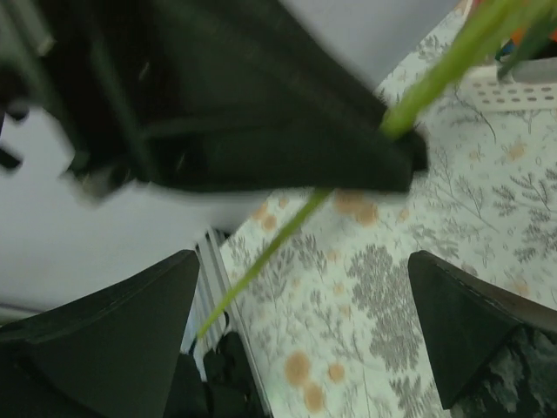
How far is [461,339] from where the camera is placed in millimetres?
98

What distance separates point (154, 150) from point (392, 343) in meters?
0.337

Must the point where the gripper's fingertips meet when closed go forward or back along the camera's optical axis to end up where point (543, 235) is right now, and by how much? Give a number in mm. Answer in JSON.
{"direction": "forward", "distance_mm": 171}

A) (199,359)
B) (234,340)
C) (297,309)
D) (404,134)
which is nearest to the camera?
(404,134)

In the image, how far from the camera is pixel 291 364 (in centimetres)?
45.0

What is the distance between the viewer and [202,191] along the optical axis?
0.124 m

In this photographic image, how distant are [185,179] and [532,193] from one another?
1.134ft

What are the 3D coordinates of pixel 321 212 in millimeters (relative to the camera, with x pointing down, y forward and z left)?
(4, 518, -60)

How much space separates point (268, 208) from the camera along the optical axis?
1.959 feet

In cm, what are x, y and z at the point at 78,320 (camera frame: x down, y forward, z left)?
(2.4, 8.2, 4.2)

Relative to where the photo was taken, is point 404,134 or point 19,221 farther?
point 19,221

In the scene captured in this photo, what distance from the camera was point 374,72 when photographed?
57.1 centimetres

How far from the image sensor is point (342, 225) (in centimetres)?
48.2

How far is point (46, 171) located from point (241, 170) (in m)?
0.496

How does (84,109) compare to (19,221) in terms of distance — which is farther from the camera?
(19,221)

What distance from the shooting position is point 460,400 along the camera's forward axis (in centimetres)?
9.9

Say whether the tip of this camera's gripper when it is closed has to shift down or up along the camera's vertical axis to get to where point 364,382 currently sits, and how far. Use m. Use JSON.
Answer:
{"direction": "down", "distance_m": 0.160}

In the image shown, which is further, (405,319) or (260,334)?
(260,334)

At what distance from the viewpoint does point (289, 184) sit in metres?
0.114

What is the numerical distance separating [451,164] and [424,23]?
26.6cm

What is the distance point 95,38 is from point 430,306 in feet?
0.425

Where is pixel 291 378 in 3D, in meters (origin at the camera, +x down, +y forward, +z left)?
(0.201, 0.443, -0.016)

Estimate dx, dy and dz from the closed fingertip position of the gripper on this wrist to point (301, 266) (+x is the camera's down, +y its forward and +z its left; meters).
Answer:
(0.057, 0.354, -0.022)

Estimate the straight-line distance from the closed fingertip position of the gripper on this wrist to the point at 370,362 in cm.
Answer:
28.7

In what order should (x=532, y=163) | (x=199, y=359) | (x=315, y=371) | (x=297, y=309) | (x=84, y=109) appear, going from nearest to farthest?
(x=84, y=109)
(x=532, y=163)
(x=315, y=371)
(x=297, y=309)
(x=199, y=359)

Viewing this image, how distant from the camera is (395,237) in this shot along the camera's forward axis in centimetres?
42.3

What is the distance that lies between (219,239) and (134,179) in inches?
21.25
